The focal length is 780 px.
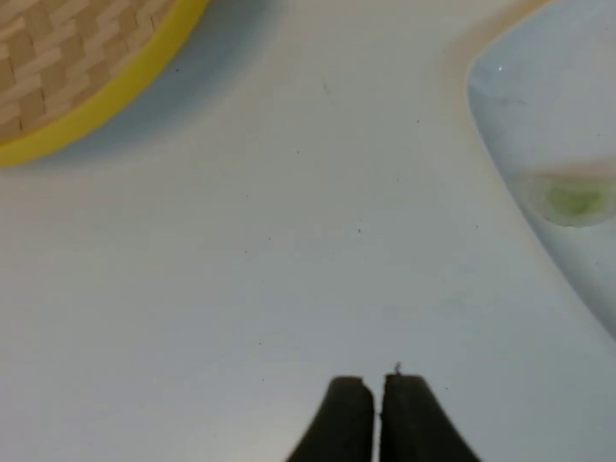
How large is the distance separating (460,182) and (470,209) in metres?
0.017

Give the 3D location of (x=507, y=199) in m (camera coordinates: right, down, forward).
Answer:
(0.108, -0.017, 0.416)

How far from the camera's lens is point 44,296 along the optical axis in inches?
17.67

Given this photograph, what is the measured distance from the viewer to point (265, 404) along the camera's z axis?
1.348 ft

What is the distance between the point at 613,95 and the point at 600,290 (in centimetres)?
10.9

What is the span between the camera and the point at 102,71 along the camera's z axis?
41.2 cm

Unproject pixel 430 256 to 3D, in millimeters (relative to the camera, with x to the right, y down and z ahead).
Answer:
(66, 14, 415)

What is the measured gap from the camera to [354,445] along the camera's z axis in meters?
0.091

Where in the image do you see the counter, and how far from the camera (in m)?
[149,334], 0.432 m

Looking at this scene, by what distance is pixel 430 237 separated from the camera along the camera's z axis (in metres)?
0.418

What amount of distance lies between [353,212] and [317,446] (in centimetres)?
34.0

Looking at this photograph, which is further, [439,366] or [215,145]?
[215,145]

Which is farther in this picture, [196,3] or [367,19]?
[367,19]

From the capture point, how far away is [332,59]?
0.456 m

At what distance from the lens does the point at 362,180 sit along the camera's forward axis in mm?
434

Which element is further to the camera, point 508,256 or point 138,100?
point 138,100

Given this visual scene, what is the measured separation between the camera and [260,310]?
424mm

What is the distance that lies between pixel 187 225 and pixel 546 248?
198 millimetres
